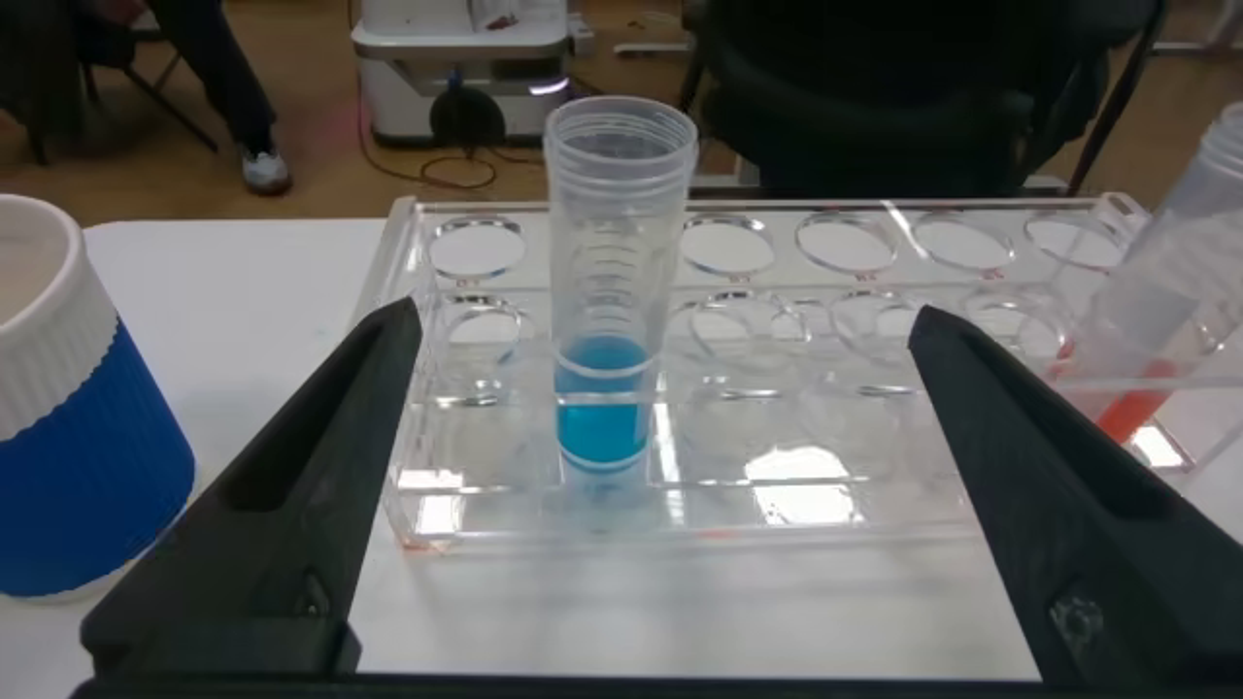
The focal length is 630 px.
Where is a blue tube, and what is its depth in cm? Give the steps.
Pixel: (612, 292)
Opposite edges: (550, 290), (669, 290)
Size in the image = 669 - 550 = 119 px
Actual size: about 2.6 cm
Depth = focal length * actual size / size in the image = 630 * 2.6 / 119 = 13.8 cm
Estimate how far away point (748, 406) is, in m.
0.218
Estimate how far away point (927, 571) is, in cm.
18.7
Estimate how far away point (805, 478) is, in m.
0.202
